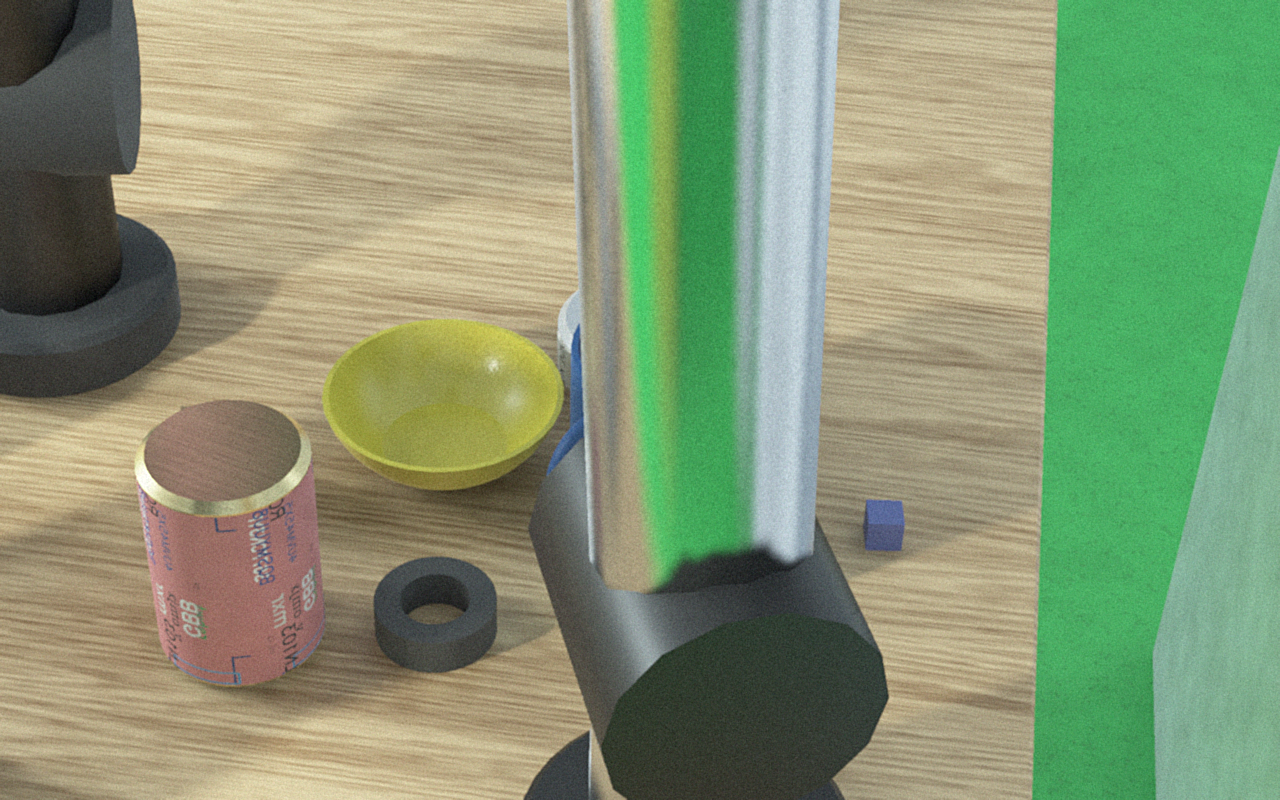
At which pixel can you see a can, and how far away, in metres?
(232, 541), 0.937 metres

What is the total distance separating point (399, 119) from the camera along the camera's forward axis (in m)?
1.356

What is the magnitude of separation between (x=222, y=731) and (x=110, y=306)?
0.893 feet

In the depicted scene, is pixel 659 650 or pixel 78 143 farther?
pixel 78 143

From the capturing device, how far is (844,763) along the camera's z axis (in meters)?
0.807

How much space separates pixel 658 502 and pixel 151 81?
29.49 inches

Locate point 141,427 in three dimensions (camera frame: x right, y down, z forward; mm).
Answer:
(-250, 14, 1131)

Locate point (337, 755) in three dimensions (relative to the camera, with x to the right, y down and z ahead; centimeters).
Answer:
(-13.0, 15.3, 96.8)

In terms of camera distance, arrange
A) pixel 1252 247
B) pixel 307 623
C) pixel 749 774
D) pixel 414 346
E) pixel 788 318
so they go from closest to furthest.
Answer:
1. pixel 788 318
2. pixel 749 774
3. pixel 307 623
4. pixel 414 346
5. pixel 1252 247

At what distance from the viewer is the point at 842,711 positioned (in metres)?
0.788

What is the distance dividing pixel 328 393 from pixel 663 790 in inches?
14.75

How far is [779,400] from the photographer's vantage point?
2.344 ft

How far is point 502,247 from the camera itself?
4.129 feet

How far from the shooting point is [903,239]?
1276 millimetres

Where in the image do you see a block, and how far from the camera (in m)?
(883, 525), 1.067 m

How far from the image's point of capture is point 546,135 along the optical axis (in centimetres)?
134.8

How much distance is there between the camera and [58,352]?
1.125m

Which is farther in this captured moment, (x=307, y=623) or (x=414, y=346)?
(x=414, y=346)

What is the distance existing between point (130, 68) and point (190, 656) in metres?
0.307
